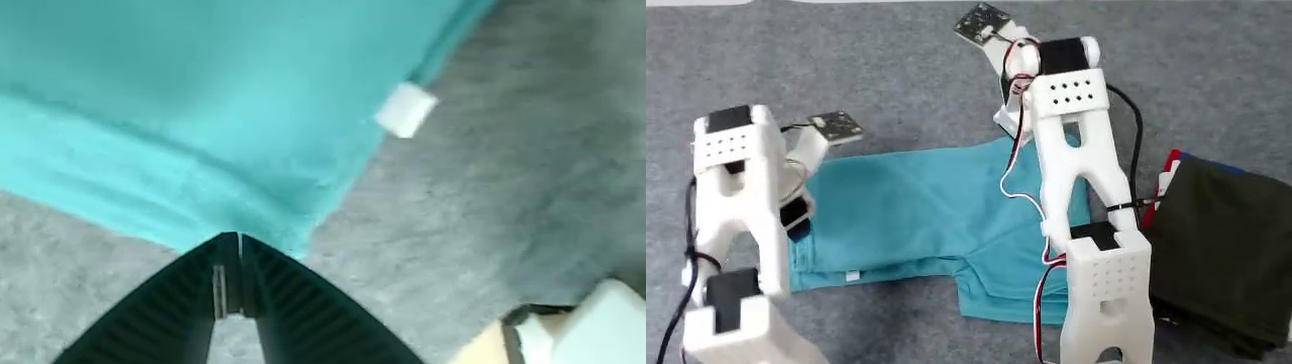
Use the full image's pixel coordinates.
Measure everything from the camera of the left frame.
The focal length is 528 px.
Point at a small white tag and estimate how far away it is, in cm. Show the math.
Pixel: (407, 106)
Edge pixels: (388, 132), (421, 88)
Size in pixels = sqrt((421 - 388)^2 + (132 - 88)^2) = 55 px
Real size: about 1.7 cm
Depth = focal length * real size / size in pixels = 528 * 1.7 / 55 = 16.3 cm
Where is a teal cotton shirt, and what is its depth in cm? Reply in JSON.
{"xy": [189, 27], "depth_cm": 14.9}
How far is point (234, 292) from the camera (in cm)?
12.1
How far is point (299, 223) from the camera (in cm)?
17.7
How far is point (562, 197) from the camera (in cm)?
18.1
